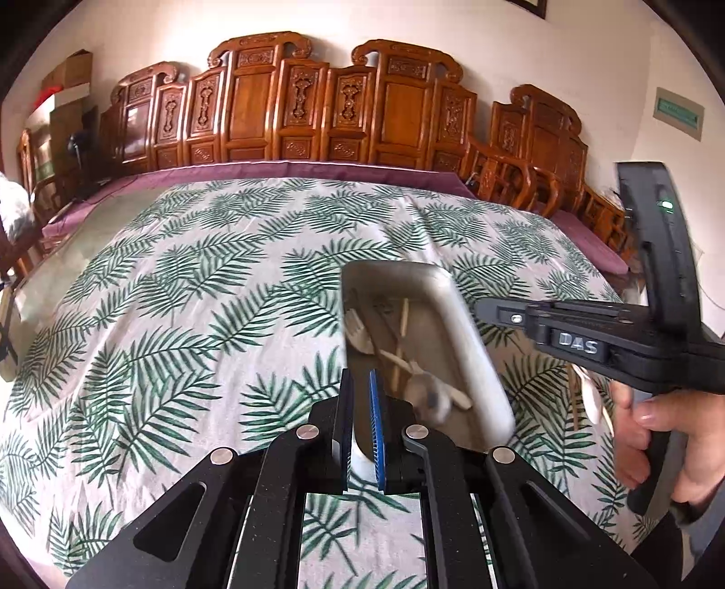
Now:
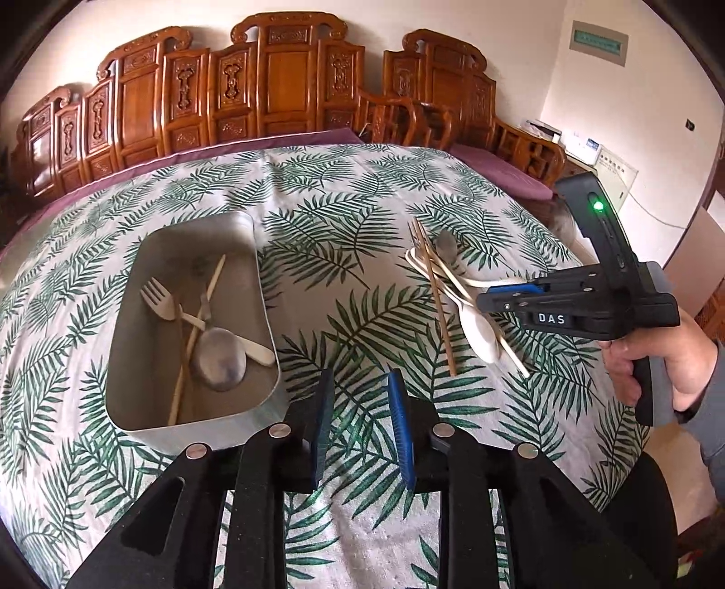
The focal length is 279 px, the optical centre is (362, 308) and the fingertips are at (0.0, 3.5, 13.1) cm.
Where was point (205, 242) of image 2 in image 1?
[395, 283]
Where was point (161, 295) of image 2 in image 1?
[357, 327]
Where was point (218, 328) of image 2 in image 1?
[424, 371]
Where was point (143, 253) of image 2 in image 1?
[342, 282]
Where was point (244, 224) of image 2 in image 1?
[440, 279]
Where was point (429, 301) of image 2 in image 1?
[561, 371]
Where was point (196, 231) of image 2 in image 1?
[390, 272]
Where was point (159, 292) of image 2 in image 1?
[355, 324]
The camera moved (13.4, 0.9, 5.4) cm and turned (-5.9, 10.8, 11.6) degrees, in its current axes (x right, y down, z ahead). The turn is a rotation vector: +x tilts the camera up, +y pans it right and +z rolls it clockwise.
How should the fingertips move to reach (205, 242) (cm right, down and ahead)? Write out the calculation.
Match in image 1: (395, 283)
Lens distortion: too large to triangulate
Depth by eye: about 25.3 cm
Right of the camera: about -16.4 cm
Down from the camera: about -6.9 cm
From the fingertips = (right, down, depth) - fingertips = (-16.4, -6.9, 25.3) - (0.0, 3.5, 13.1) = (-16.4, -10.4, 12.2) cm
Between the fingers? no
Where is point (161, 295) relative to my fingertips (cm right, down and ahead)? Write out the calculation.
Match in image 1: (357, 327)
Lens distortion: too large to triangulate
Depth by eye: about 21.1 cm
Right of the camera: about -18.7 cm
Down from the camera: about -1.2 cm
From the fingertips = (right, down, depth) - fingertips = (-18.7, -1.2, 21.1) - (0.0, 3.5, 13.1) = (-18.7, -4.7, 8.0) cm
Between the fingers? no
